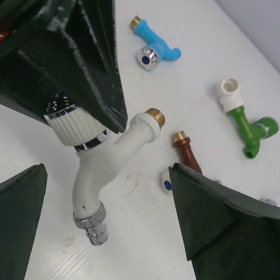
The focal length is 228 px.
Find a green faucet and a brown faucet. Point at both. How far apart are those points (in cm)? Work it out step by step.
Green faucet: at (246, 125), depth ≈ 41.3 cm
Brown faucet: at (188, 154), depth ≈ 35.5 cm
Difference in the image plane ≈ 13.7 cm
Depth difference = 41.3 − 35.5 = 5.8 cm
Total distance = √(difference in the image plane² + depth difference²) = √(13.7² + 5.8²) = 14.9 cm
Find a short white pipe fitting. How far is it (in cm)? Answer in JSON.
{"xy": [230, 93], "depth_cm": 39.9}
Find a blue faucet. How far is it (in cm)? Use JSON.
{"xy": [159, 49], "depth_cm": 38.2}
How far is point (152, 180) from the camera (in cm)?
34.7
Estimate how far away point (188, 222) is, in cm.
11.6
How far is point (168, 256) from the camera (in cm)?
31.9
